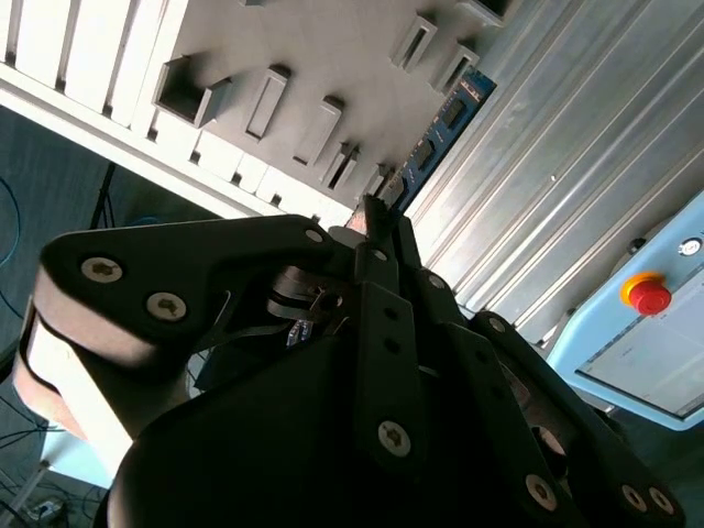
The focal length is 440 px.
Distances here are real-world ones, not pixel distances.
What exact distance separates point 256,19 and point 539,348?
16.34 inches

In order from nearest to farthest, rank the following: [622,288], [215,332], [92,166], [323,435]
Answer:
[323,435], [215,332], [622,288], [92,166]

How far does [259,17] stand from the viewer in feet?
1.034

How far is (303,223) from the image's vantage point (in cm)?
11.9

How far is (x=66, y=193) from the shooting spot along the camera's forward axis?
132.6 cm

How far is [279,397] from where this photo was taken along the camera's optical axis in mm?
72

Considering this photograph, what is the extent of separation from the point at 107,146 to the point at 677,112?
473 mm

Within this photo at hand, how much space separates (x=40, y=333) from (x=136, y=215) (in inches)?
54.90

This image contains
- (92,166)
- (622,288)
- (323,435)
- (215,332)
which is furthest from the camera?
(92,166)

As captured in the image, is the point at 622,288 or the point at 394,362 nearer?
the point at 394,362

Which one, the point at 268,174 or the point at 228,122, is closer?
the point at 228,122

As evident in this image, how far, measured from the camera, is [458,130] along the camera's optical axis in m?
0.140

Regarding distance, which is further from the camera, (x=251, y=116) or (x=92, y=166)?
(x=92, y=166)

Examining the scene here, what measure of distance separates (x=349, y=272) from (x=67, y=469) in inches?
92.49

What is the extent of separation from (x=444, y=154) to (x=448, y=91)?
19.6cm

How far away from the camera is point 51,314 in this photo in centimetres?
7.2

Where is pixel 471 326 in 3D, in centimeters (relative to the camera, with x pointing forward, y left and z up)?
(12.5, -3.4, -1.9)

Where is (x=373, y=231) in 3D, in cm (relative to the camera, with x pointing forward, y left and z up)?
(13.9, -0.7, 0.9)

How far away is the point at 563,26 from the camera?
0.312 meters

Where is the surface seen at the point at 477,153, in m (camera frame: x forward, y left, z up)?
(0.364, -0.106, 0.090)

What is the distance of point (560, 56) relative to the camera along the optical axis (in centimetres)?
32.2

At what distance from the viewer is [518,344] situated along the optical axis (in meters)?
0.121

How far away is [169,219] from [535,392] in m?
1.360
